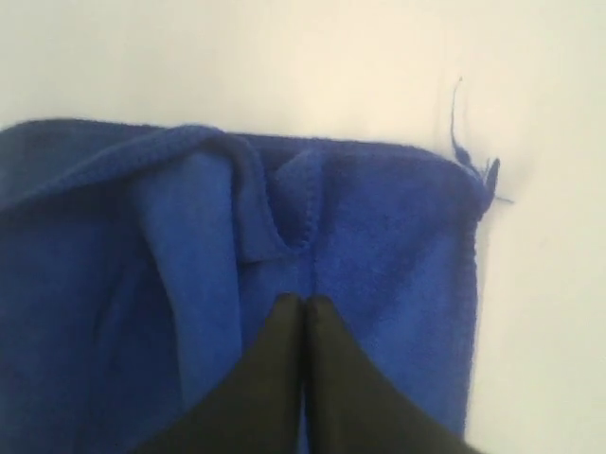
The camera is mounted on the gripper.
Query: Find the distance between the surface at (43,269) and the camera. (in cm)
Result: 23.6 centimeters
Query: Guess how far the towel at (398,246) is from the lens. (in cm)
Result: 20.0 centimeters
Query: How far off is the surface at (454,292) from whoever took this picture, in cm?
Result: 19.1 centimeters
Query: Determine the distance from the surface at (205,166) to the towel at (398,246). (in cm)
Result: 9.2 centimeters
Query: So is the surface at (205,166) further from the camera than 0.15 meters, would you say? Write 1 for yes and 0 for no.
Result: 1
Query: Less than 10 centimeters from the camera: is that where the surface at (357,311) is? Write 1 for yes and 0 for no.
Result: 0
